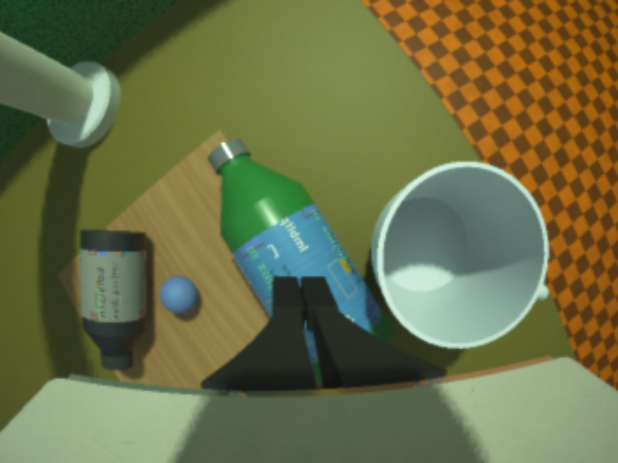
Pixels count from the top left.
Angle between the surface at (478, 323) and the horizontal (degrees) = 89
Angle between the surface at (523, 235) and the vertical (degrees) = 1
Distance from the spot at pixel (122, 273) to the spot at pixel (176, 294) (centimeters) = 4.7
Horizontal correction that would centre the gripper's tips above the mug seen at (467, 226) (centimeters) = 8.3
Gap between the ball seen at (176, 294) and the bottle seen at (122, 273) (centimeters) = 1.5
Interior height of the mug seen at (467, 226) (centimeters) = 11.3
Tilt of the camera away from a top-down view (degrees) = 6
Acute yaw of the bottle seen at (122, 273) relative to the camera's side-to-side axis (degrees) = 88
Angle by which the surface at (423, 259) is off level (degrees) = 0
